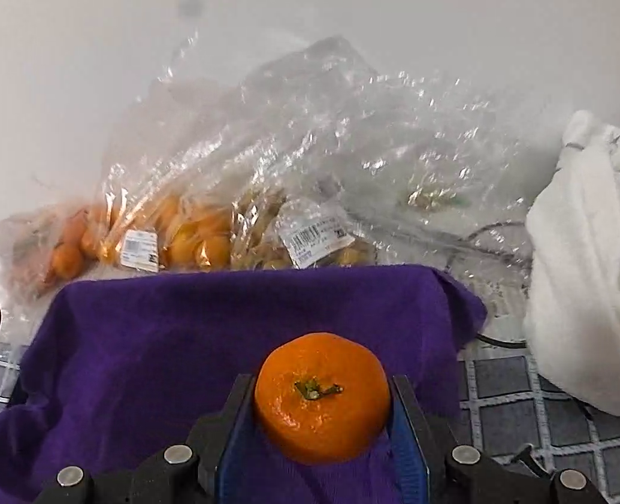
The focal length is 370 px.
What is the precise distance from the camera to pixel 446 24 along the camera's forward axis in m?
0.275

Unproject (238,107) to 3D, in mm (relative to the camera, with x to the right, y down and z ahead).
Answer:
(-67, -137, 325)

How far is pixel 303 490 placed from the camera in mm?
174

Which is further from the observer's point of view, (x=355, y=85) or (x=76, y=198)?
(x=76, y=198)

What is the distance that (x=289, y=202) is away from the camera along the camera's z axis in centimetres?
31.0

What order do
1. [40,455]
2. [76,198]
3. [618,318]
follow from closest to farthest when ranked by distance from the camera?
[618,318], [40,455], [76,198]

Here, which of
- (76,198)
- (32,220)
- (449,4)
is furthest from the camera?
(76,198)

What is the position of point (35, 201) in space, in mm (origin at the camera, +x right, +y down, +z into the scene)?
(-413, -88, 441)

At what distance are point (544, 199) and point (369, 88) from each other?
0.544ft

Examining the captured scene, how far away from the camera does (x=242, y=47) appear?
0.307 metres

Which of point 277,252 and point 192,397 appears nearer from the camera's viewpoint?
point 192,397

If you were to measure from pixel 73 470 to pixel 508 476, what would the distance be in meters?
0.097

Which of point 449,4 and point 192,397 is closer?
point 192,397

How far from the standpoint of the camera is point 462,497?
60 mm

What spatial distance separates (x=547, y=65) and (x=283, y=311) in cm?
34.4

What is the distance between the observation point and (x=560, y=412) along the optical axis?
177mm

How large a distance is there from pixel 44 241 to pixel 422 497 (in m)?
0.443

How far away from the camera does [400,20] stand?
0.280 m

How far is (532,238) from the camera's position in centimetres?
24.1

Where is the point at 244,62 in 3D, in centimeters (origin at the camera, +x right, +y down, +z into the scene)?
(-6.2, -18.0, 31.2)

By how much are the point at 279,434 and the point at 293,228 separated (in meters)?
0.216

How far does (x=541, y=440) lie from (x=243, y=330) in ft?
0.717

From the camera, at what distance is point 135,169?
355 millimetres
